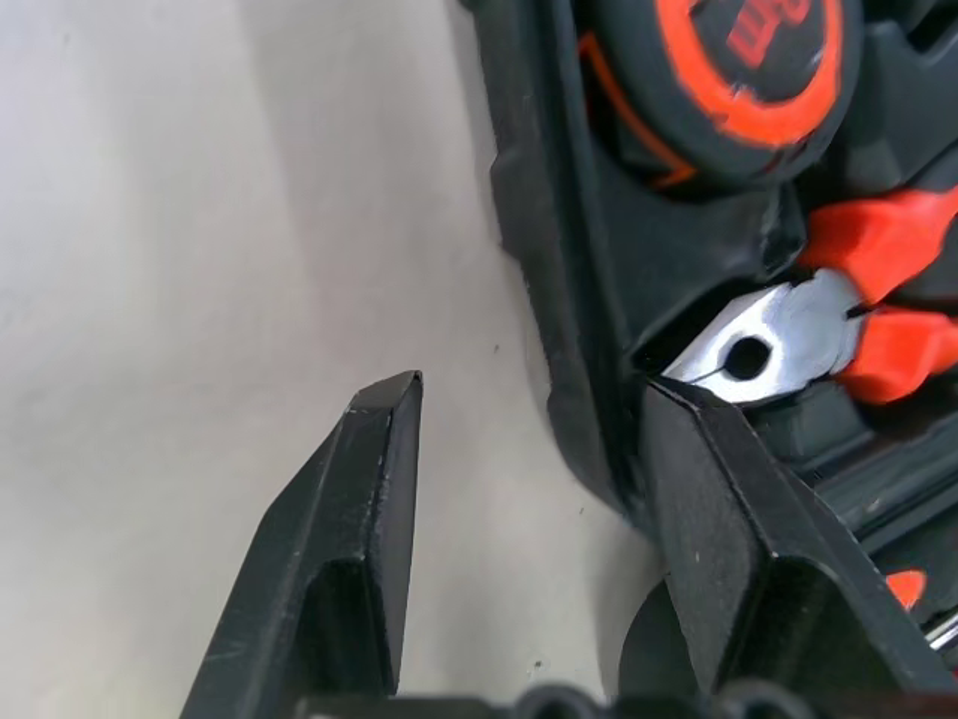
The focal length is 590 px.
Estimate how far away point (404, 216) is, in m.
0.10
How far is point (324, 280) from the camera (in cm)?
9.8
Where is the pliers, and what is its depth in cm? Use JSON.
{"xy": [786, 336], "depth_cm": 11.4}
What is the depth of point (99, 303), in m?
0.09
